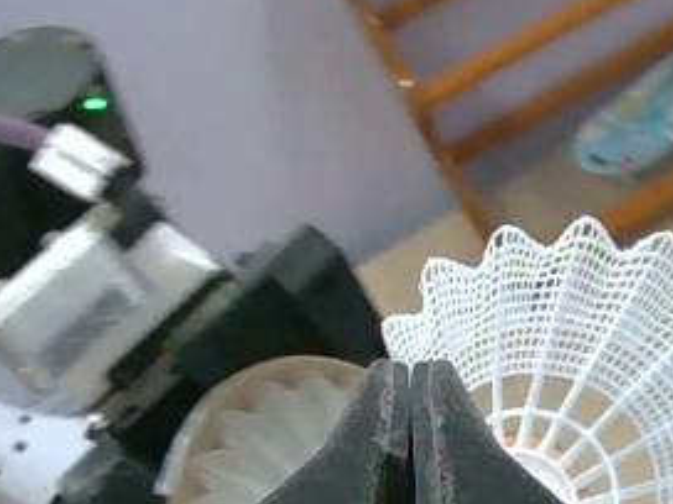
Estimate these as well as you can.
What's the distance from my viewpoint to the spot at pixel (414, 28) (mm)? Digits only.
804
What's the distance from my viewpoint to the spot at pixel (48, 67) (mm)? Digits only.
365
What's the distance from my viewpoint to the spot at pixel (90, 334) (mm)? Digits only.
295
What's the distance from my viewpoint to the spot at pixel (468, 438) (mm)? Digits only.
109
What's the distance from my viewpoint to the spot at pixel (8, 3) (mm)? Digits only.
749
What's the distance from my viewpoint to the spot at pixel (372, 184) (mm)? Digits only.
881
